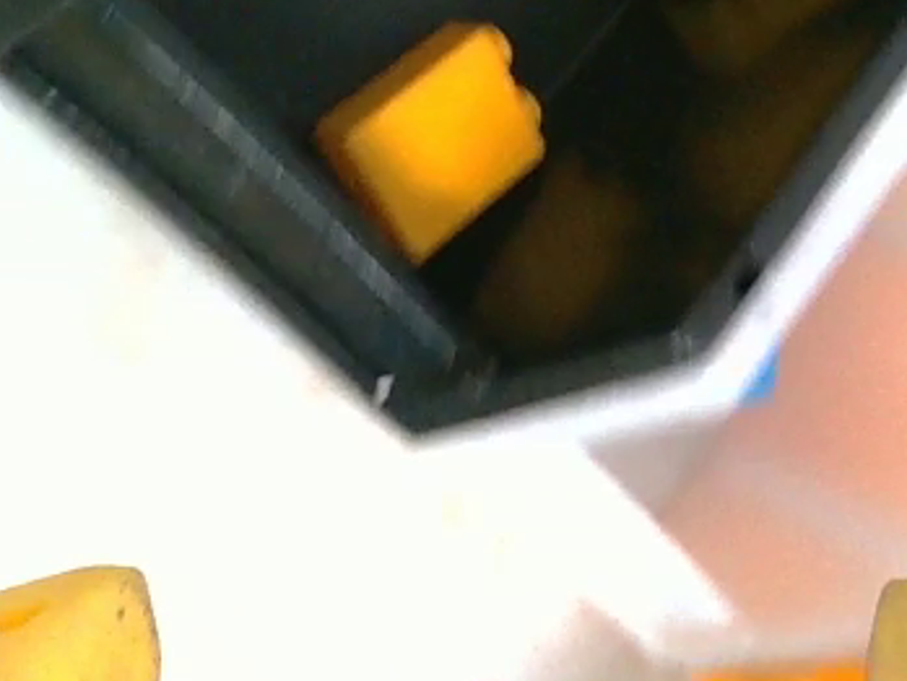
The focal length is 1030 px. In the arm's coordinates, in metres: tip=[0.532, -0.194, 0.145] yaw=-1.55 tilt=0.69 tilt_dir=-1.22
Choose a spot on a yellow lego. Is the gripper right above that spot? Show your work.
Yellow lego: pixel (430, 144)
Where the gripper would land: (92, 298)
Error right in the picture: about 0.063 m
Error up in the picture: about 0.027 m
Picture right, in the arm's axes = (cos(yaw), sin(yaw)) = (cos(-1.55), sin(-1.55)) = (0.021, -1.000)
Picture up, in the arm's axes = (-sin(yaw), cos(yaw)) = (1.000, 0.021)
Move = error right * picture right + error up * picture up = 0.063 * (0.021, -1.000) + 0.027 * (1.000, 0.021) = (0.028, -0.062) m
Target = tip + move = (0.532, -0.194) + (0.028, -0.062) = (0.560, -0.256) m
Distance to move = sqrt(0.028^2 + (-0.062)^2) = 0.068 m
Lined up (within 0.02 m)? 0.068 >= 0.02, so no
